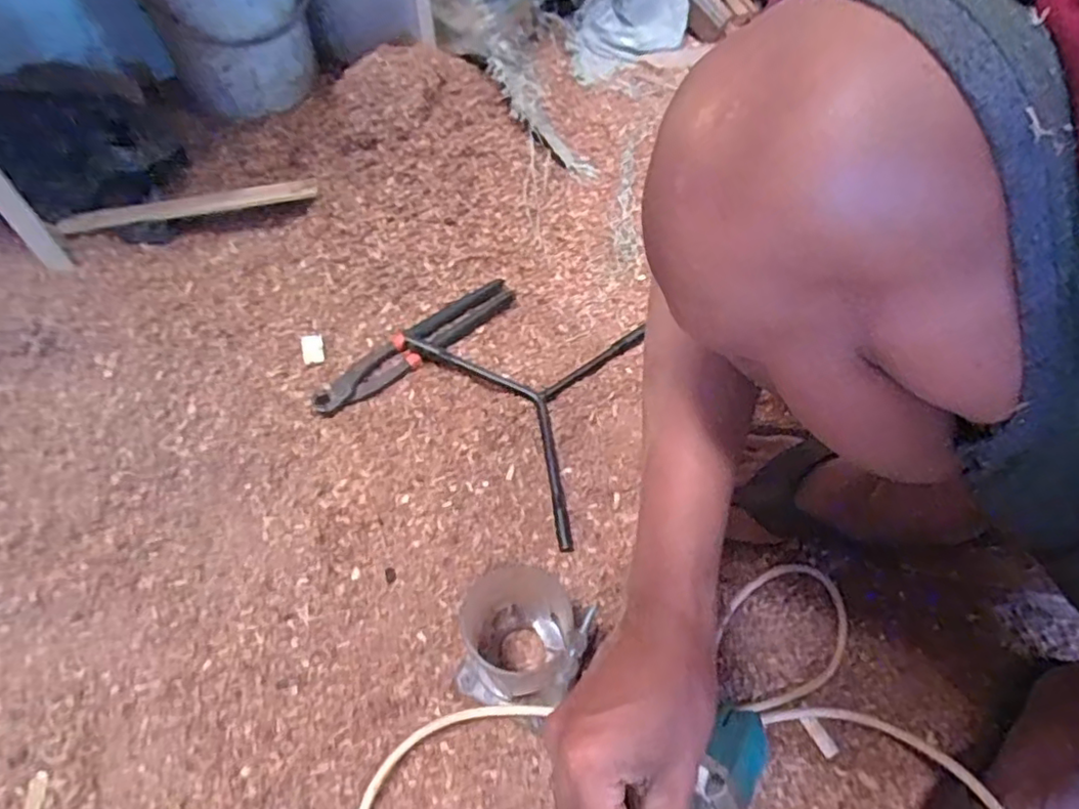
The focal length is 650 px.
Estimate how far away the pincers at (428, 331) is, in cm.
62.7
